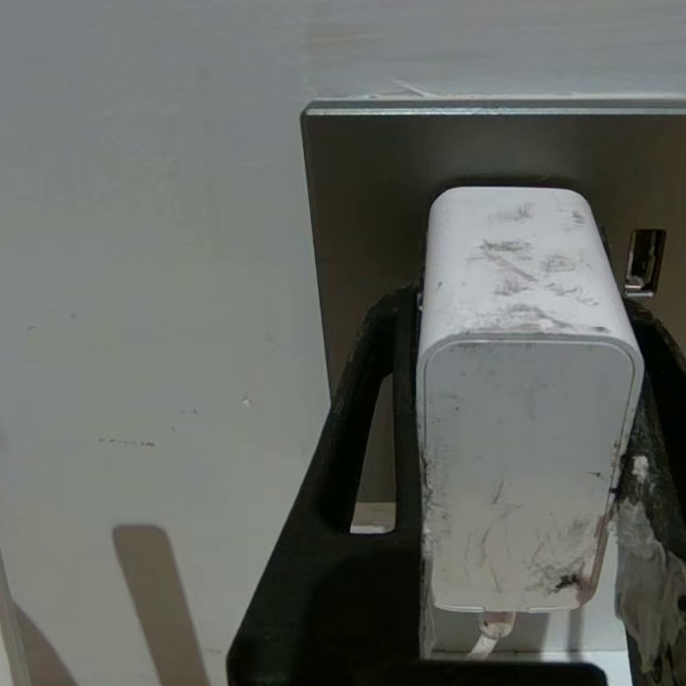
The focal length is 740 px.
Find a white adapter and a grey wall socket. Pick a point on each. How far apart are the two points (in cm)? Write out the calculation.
White adapter: at (528, 404), depth ≈ 10.1 cm
Grey wall socket: at (559, 155), depth ≈ 12.0 cm
Difference across the image ≈ 4.0 cm
Depth difference = 12.0 - 10.1 = 1.9 cm
Straight-line distance = sqrt(difference across the image^2 + depth difference^2) = sqrt(4.0^2 + 1.9^2) = 4.4 cm
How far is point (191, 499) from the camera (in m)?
0.174
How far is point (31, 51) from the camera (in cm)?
12.2
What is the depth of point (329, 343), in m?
0.139
